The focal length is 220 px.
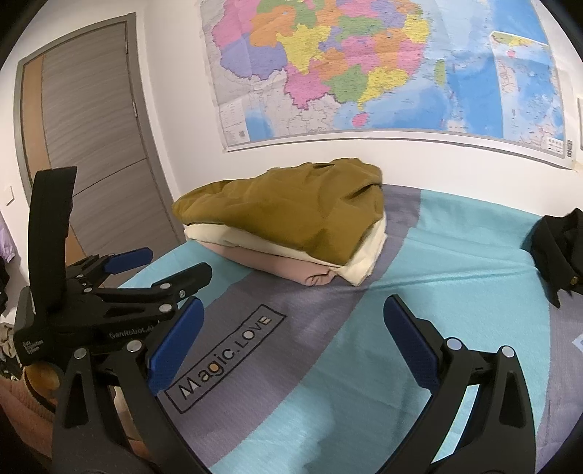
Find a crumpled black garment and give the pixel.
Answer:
(561, 248)

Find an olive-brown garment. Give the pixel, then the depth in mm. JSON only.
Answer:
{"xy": [288, 208], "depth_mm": 275}

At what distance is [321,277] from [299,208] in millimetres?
88

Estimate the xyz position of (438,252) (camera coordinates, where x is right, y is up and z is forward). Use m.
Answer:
(0.209, -0.025, 0.272)

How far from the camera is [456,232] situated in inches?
12.26

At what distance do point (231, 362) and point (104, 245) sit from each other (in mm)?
1277

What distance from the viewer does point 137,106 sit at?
93.4 centimetres

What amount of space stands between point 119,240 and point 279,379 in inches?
52.25

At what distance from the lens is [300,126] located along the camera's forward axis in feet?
1.611

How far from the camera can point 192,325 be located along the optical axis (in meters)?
0.091

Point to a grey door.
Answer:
[91, 120]

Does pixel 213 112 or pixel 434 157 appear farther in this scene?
pixel 213 112

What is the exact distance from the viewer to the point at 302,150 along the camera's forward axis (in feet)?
1.712

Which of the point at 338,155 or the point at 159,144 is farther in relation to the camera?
the point at 159,144

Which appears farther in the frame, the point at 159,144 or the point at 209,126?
the point at 159,144

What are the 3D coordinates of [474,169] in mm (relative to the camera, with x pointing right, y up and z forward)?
(308, 111, 274)

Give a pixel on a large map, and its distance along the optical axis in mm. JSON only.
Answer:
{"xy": [383, 69], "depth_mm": 300}

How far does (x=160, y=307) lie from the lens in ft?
0.351

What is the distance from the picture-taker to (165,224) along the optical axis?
1269 mm

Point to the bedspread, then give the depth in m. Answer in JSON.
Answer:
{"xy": [456, 292], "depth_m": 0.208}

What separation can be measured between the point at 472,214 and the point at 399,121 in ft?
0.686

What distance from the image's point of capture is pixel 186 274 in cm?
13.6
